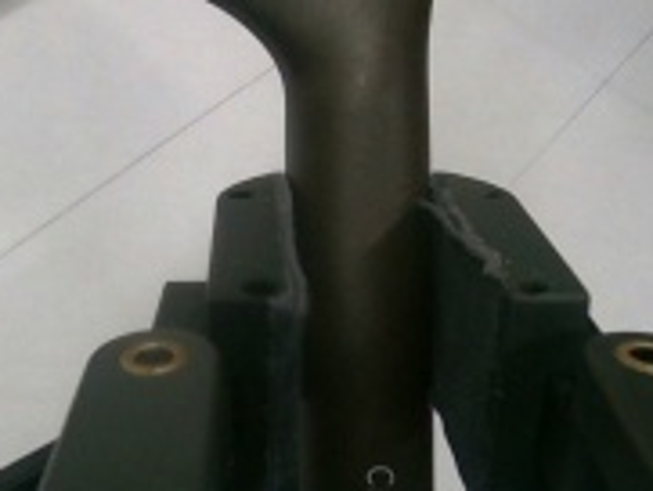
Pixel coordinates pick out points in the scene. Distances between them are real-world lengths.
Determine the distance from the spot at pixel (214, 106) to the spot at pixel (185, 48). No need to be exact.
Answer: 1 inch
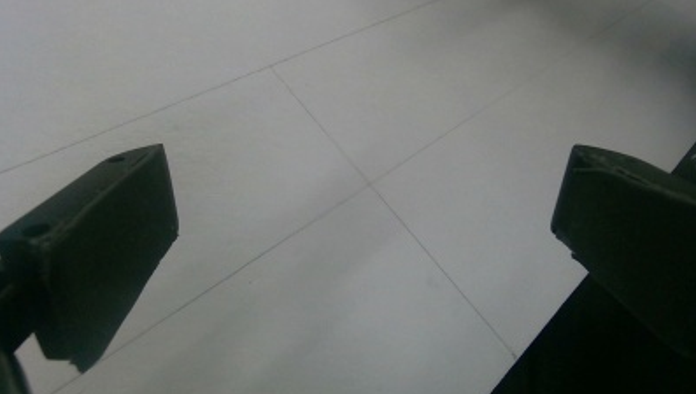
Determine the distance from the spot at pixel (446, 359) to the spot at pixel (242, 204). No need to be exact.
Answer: 5 inches
